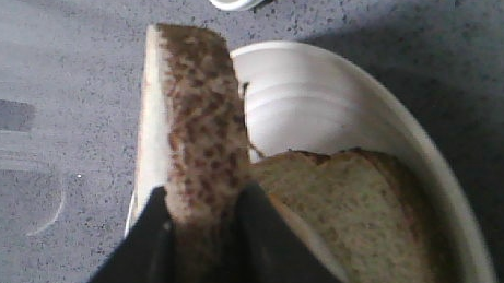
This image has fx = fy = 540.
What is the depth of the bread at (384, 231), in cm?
17.0
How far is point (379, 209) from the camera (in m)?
0.162
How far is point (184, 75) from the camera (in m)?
0.114
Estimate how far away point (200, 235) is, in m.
0.096
